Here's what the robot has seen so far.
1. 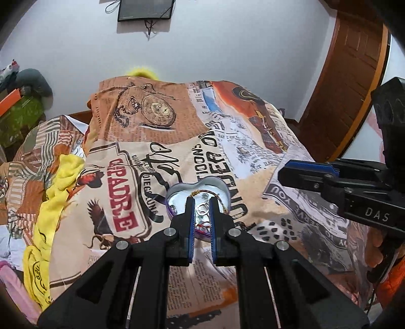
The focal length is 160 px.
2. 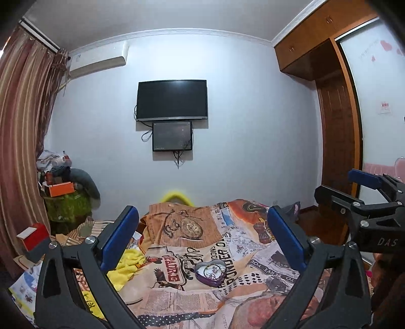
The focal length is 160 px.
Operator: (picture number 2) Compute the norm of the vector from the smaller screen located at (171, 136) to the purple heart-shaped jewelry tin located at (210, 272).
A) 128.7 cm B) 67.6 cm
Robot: A
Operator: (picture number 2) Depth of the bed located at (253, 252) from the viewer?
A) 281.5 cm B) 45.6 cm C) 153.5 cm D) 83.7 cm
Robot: B
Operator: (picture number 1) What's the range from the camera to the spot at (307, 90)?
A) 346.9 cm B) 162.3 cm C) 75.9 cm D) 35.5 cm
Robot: B
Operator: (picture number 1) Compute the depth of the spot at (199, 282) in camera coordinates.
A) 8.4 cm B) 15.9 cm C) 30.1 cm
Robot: B
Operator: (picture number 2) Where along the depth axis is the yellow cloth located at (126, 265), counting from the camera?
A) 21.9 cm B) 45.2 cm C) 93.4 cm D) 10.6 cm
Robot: B
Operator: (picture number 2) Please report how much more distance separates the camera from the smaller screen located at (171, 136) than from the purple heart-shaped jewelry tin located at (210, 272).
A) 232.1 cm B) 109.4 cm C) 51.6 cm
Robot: B
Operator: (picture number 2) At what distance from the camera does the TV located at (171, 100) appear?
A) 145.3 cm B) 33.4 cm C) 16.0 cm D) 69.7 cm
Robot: A
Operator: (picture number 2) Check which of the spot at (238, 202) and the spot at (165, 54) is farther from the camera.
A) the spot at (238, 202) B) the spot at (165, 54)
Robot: B
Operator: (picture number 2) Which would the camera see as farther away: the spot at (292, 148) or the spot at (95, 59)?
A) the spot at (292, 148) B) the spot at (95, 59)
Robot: A
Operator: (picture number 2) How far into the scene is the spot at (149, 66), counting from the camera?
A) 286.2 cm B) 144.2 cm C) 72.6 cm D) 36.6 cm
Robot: B
